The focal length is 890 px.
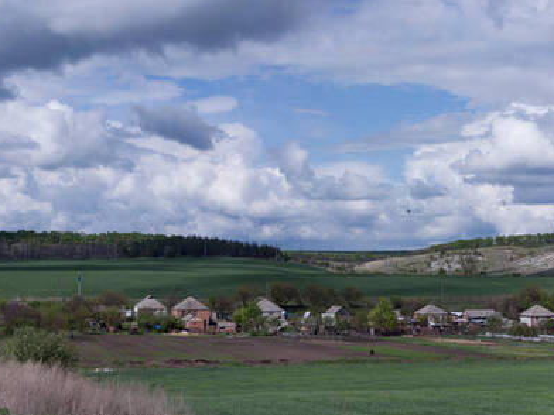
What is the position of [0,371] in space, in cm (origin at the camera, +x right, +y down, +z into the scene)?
(-933, 565, 3229)

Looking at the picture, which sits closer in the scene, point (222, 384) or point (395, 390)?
point (395, 390)

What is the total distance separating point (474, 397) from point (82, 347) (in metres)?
51.5

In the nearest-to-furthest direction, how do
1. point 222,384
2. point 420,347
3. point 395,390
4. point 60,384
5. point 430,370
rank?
point 60,384 → point 395,390 → point 222,384 → point 430,370 → point 420,347

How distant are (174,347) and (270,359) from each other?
13395 millimetres

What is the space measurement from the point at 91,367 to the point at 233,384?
17554 mm

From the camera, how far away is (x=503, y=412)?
25979 mm

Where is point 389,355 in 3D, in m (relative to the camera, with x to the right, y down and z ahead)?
(9.11, 12.04, 72.06)

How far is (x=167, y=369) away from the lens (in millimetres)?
61015

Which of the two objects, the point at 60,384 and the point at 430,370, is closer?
the point at 60,384

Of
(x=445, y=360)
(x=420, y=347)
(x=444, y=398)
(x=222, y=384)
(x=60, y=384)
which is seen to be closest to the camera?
(x=60, y=384)

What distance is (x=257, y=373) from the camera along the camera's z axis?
184ft

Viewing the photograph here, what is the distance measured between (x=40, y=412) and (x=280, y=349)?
55.8m

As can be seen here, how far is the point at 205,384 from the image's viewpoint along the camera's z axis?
4697 cm

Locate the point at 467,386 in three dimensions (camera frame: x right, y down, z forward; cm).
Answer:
(892, 846, 4129)

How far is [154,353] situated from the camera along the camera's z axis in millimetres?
72993

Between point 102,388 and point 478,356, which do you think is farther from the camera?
point 478,356

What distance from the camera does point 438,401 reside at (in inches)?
1179

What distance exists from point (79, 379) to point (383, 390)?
16.7 m

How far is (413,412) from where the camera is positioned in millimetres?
26391

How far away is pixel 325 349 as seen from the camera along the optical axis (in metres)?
77.6

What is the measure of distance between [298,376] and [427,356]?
19332mm

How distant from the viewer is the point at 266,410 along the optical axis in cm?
2824
